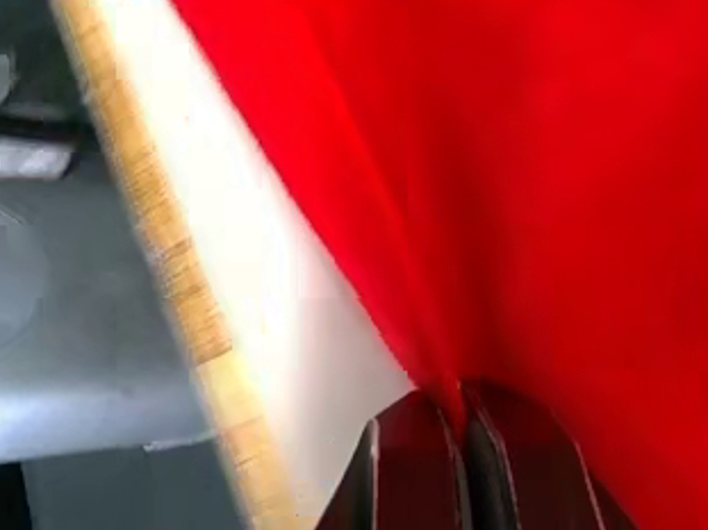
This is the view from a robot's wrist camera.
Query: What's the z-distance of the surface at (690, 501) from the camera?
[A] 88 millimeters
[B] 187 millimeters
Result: A
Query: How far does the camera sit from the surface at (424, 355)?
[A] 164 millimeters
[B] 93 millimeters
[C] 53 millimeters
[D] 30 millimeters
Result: B
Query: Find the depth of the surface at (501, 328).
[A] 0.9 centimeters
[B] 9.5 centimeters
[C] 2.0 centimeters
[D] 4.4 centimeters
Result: B
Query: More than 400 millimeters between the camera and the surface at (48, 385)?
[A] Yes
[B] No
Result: B
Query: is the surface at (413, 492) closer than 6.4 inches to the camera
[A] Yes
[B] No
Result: A
